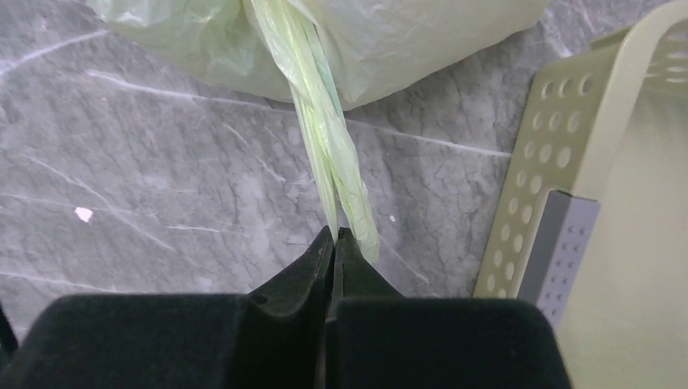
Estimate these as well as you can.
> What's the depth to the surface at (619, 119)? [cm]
11.2 cm
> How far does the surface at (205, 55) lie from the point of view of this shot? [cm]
13.2 cm
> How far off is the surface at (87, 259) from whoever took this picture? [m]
0.213 m
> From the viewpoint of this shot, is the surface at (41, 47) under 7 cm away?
No
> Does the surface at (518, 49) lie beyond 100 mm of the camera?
Yes
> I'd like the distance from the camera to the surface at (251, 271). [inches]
8.4 in
